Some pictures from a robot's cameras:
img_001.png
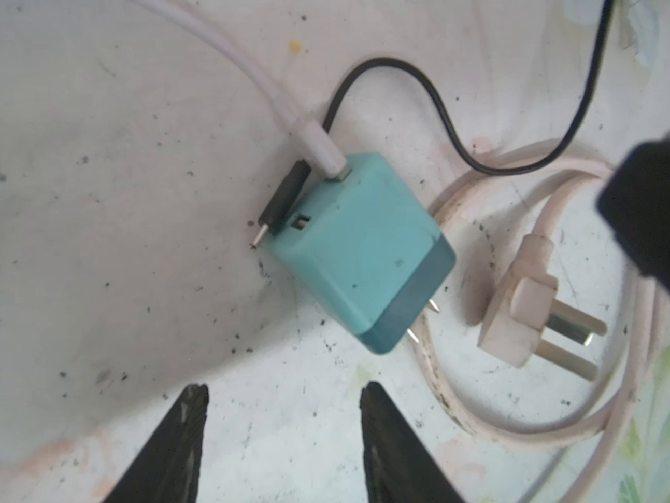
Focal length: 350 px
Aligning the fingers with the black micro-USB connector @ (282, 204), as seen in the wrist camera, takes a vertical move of 0.039 m up.
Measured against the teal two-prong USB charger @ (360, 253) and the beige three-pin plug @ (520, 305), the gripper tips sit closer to the teal two-prong USB charger.
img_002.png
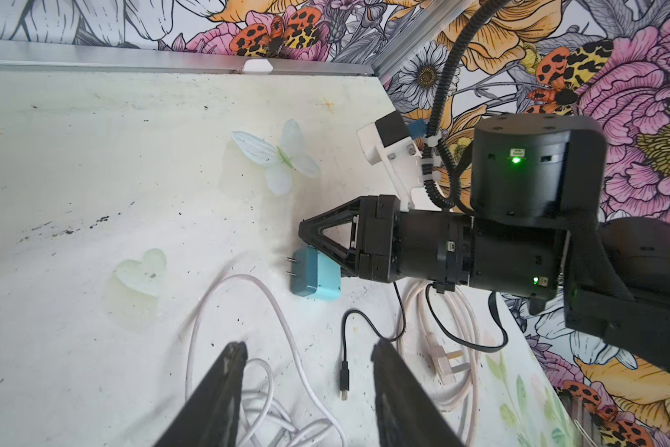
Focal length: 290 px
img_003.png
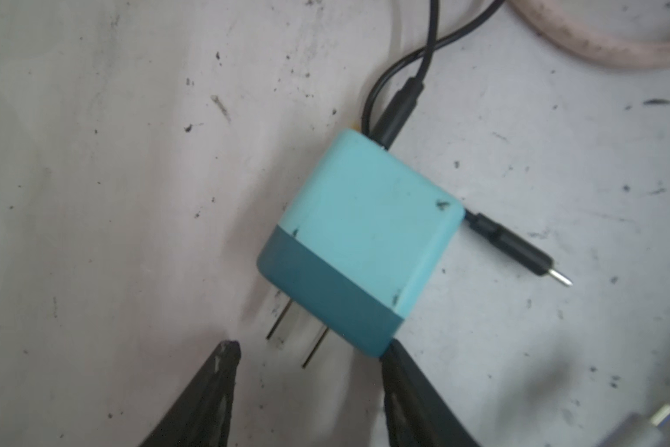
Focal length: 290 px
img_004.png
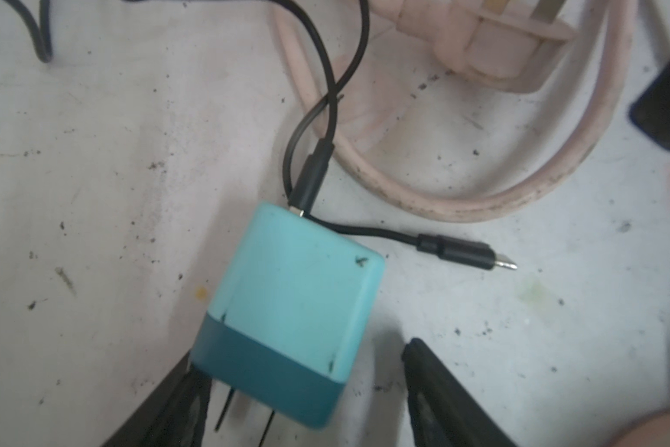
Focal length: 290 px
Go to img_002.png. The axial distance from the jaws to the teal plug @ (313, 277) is 0.151 m.
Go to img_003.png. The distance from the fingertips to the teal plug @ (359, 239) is 0.045 m.
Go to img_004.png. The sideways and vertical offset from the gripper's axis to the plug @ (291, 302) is 0.004 m to the left and 0.030 m up.
